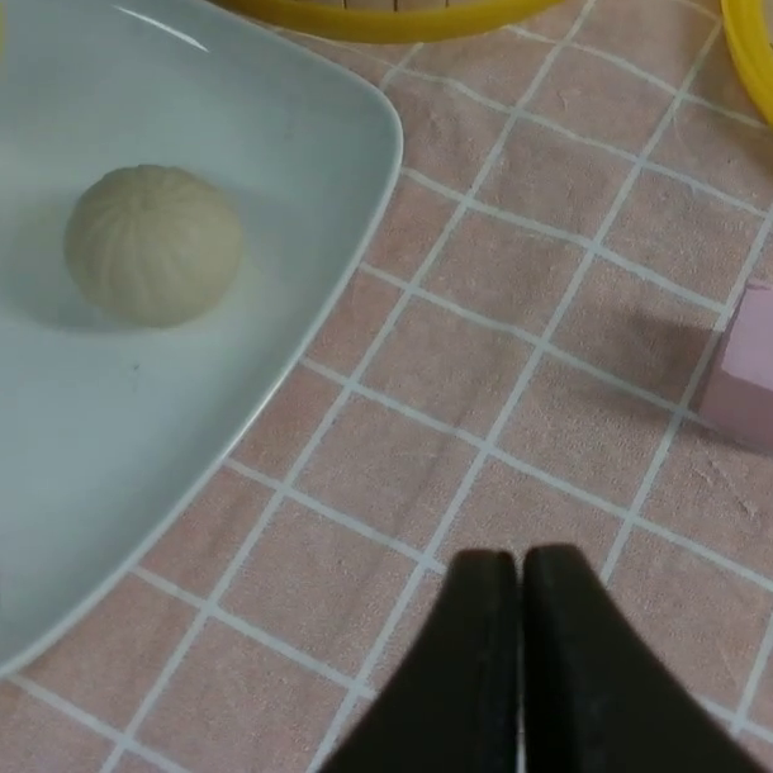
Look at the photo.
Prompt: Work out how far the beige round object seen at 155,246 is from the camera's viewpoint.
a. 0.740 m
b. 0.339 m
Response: b. 0.339 m

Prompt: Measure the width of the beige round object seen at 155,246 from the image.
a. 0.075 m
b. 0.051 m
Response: b. 0.051 m

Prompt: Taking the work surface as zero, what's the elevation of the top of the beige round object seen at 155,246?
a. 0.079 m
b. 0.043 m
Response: b. 0.043 m

